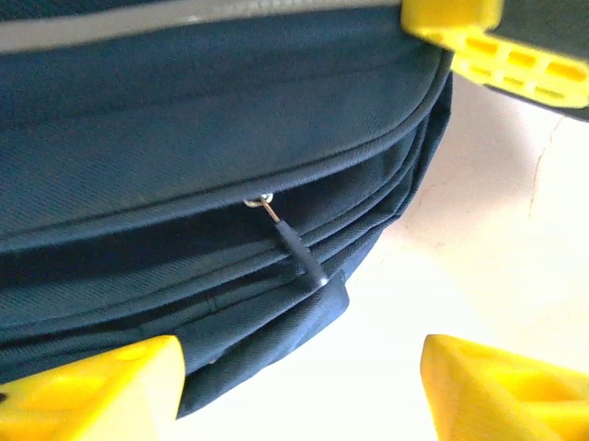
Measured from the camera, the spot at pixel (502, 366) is 0.072 m away.
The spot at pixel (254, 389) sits 0.216 m from the camera.
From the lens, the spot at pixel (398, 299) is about 0.249 m away.
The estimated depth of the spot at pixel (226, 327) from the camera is 0.141 m.
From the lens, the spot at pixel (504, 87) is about 0.132 m away.
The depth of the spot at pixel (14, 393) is 0.064 m.
